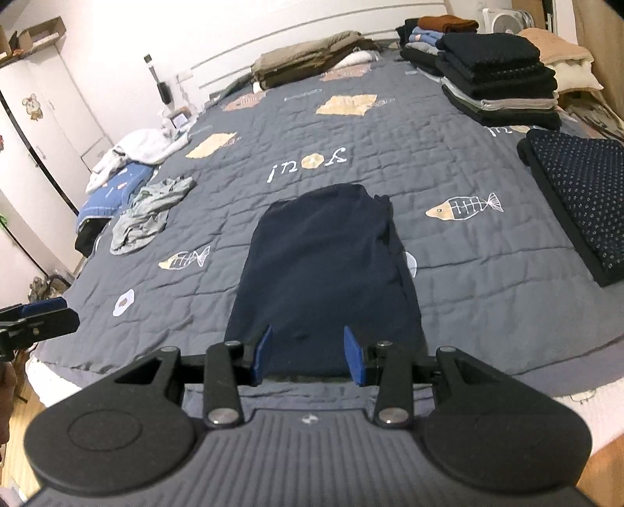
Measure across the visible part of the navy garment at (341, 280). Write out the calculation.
True size ≈ 26.1 cm
Endpoints: (232, 311), (405, 262)
Apparent size = √((405 - 232)² + (311 - 262)²) = 180 px
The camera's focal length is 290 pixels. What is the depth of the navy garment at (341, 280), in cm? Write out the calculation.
Depth = focal length × true size / apparent size = 290 × 26.1 / 180 = 42.0 cm
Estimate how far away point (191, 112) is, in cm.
188.5
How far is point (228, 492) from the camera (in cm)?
3.4
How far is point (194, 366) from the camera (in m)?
0.086
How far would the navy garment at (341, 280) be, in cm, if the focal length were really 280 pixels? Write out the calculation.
Depth = focal length × true size / apparent size = 280 × 26.1 / 180 = 40.6 cm
